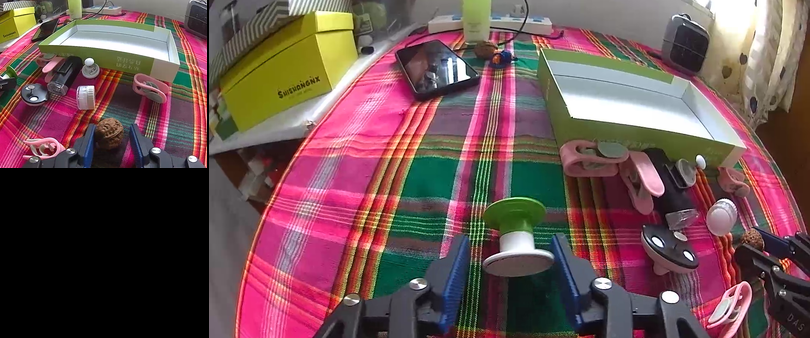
### From the camera's viewpoint, is the brown walnut seen at (109, 132) closer in than the surface at (26, 78)? Return JSON.
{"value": true}

### The surface at (172, 29) is it farther from camera than the surface at (142, 11)? Return JSON.
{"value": false}

### Camera distance of the surface at (186, 130)? Give it in cm. Return JSON.
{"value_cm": 11.3}

### Which one is less deep in the scene, the surface at (136, 12) or the surface at (173, 35)? Return JSON.
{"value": "surface at (173, 35)"}

### distance from camera to the surface at (135, 1)? Give it in cm. Return JSON.
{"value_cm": 52.7}

